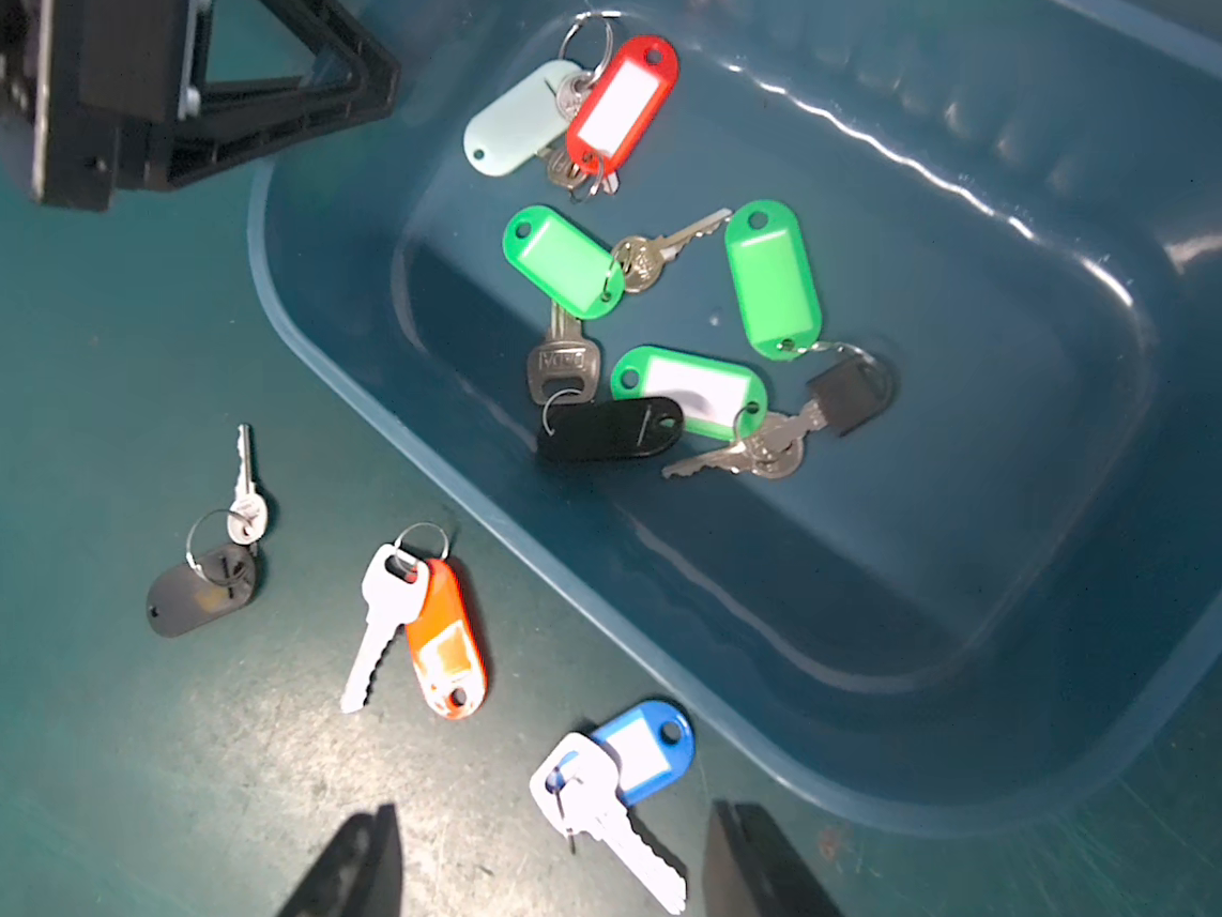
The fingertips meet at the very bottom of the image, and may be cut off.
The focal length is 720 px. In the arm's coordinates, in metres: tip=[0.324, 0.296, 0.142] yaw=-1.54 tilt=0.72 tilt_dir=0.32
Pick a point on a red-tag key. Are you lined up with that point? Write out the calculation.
Red-tag key: at (442, 638)
Going straight down, the gripper lands at: (655, 749)
Error right in the image ≈ -0.068 m
Error up in the image ≈ 0.030 m
Image right, in the arm's axes = (cos(yaw), sin(yaw)) = (cos(-1.54), sin(-1.54)) = (0.031, -1.000)
Image up, in the arm's axes = (-sin(yaw), cos(yaw)) = (1.000, 0.031)
Move = error right · image right + error up · image up = -0.068 · (0.031, -1.000) + 0.030 · (1.000, 0.031) = (0.028, 0.069) m
Target = tip + move = (0.324, 0.296) + (0.028, 0.069) = (0.352, 0.365) m
Distance to move = √(0.028² + 0.069²) = 0.074 m
Lined up (within 0.02 m)? 0.074 ≥ 0.02, so no
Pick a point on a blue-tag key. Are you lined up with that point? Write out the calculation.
Blue-tag key: at (640, 749)
Going straight down, the gripper lands at: (655, 749)
Error right in the image ≈ -0.005 m
Error up in the image ≈ 0.000 m
Image right, in the arm's axes = (cos(yaw), sin(yaw)) = (cos(-1.54), sin(-1.54)) = (0.031, -1.000)
Image up, in the arm's axes = (-sin(yaw), cos(yaw)) = (1.000, 0.031)
Move = error right · image right + error up · image up = -0.005 · (0.031, -1.000) + 0.000 · (1.000, 0.031) = (0.000, 0.005) m
Target = tip + move = (0.324, 0.296) + (0.000, 0.005) = (0.324, 0.301) m
Distance to move = √(0.000² + 0.005²) = 0.005 m
Lined up (within 0.02 m)? 0.005 < 0.02, so yes
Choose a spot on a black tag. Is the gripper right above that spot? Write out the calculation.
Black tag: at (613, 427)
Going straight down, the gripper lands at: (655, 749)
Error right in the image ≈ -0.009 m
Error up in the image ≈ 0.090 m
Image right, in the arm's axes = (cos(yaw), sin(yaw)) = (cos(-1.54), sin(-1.54)) = (0.031, -1.000)
Image up, in the arm's axes = (-sin(yaw), cos(yaw)) = (1.000, 0.031)
Move = error right · image right + error up · image up = -0.009 · (0.031, -1.000) + 0.090 · (1.000, 0.031) = (0.090, 0.012) m
Target = tip + move = (0.324, 0.296) + (0.090, 0.012) = (0.414, 0.308) m
Distance to move = √(0.090² + 0.012²) = 0.091 m
Lined up (within 0.02 m)? 0.091 ≥ 0.02, so no
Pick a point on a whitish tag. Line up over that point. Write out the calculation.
Whitish tag: at (512, 132)
Going straight down, the gripper lands at: (655, 749)
Error right in the image ≈ -0.042 m
Error up in the image ≈ 0.191 m
Image right, in the arm's axes = (cos(yaw), sin(yaw)) = (cos(-1.54), sin(-1.54)) = (0.031, -1.000)
Image up, in the arm's axes = (-sin(yaw), cos(yaw)) = (1.000, 0.031)
Move = error right · image right + error up · image up = -0.042 · (0.031, -1.000) + 0.191 · (1.000, 0.031) = (0.190, 0.048) m
Target = tip + move = (0.324, 0.296) + (0.190, 0.048) = (0.514, 0.344) m
Distance to move = √(0.190² + 0.048²) = 0.196 m
Lined up to begin with (within 0.02 m)? 0.196 ≥ 0.02, so no
